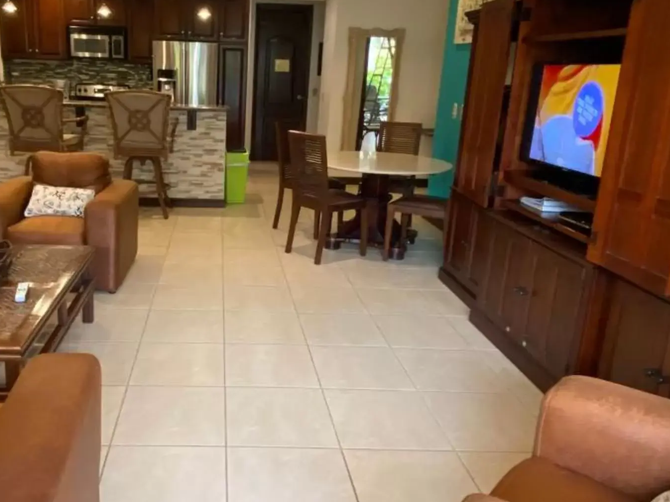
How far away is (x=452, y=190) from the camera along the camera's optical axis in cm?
412

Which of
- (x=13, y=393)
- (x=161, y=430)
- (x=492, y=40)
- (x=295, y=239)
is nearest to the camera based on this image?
(x=13, y=393)

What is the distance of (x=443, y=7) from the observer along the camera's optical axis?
6.94 m

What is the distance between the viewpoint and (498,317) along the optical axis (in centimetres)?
340

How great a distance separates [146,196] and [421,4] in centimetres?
367

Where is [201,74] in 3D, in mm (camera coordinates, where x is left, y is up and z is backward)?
(1787, 2313, -7699)

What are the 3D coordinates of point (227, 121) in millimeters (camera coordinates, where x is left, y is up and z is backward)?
(1255, 1470, -6737)

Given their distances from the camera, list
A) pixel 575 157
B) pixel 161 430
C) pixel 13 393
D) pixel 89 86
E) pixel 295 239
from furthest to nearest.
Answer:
pixel 89 86 → pixel 295 239 → pixel 575 157 → pixel 161 430 → pixel 13 393

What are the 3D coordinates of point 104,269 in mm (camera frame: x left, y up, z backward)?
(1373, -108, -3436)

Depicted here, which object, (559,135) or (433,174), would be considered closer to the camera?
(559,135)

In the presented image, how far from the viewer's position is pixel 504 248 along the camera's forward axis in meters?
3.38

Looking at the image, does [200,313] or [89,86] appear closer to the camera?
[200,313]

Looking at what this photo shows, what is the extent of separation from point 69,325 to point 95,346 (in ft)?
1.05

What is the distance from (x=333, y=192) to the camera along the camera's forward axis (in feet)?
15.2

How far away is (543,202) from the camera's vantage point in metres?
3.22

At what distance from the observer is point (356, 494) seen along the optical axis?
214 centimetres

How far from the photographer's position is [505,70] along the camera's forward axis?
339 cm

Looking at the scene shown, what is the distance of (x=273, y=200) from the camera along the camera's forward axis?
645 cm

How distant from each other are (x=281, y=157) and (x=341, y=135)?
2.45 m

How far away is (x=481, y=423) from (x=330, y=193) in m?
2.30

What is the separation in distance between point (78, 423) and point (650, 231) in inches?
79.9

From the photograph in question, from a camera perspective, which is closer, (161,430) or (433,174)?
(161,430)

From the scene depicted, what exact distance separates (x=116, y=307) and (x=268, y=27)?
19.3ft
